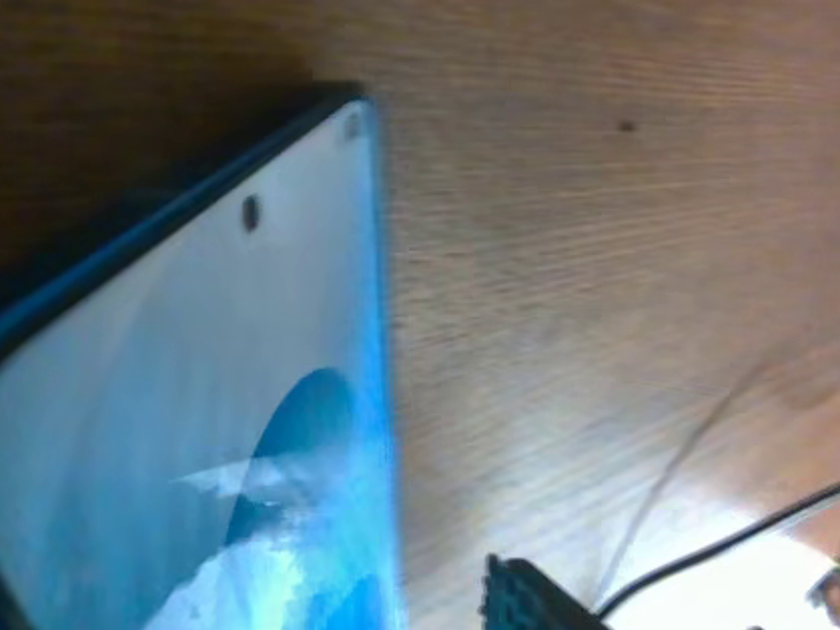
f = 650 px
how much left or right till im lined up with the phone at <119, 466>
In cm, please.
2.5 centimeters to the left
